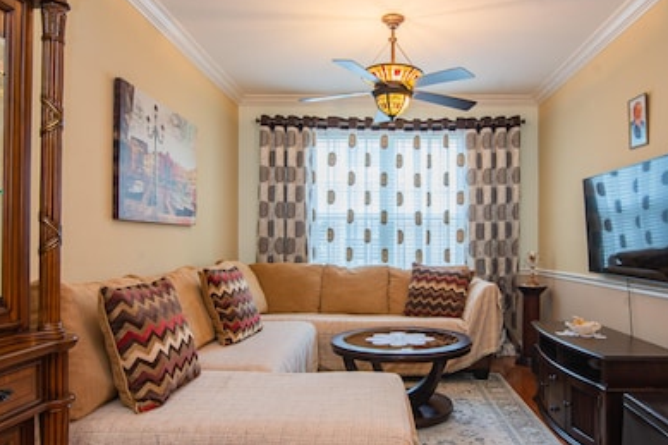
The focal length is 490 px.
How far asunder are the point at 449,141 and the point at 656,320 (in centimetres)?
280

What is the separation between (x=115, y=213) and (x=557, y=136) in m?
3.69

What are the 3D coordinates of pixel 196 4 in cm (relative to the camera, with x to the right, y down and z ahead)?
(-85, -136, 325)

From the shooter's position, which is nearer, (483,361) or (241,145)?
(483,361)

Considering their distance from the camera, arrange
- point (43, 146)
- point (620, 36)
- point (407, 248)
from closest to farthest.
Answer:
point (43, 146) → point (620, 36) → point (407, 248)

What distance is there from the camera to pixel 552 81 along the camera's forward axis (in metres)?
4.38

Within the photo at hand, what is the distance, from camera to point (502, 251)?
15.8 feet

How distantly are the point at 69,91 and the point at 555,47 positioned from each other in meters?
3.25

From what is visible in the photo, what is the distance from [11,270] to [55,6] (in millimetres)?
850

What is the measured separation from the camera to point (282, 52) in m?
3.99

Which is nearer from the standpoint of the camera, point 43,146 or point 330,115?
point 43,146

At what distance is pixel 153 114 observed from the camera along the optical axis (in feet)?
10.9

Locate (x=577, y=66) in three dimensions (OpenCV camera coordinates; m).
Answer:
(1.99, -1.27, 3.92)

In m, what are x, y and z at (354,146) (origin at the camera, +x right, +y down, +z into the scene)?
(0.23, -0.77, 5.12)

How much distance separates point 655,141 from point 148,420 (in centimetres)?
301

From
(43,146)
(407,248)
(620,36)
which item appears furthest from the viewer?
(407,248)

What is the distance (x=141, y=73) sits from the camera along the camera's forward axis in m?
3.20

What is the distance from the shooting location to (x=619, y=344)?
2.59 m

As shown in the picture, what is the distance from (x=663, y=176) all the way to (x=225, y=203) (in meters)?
3.65

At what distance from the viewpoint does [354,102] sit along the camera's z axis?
16.7 feet

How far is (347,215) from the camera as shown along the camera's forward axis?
5111mm

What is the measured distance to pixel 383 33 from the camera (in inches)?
139
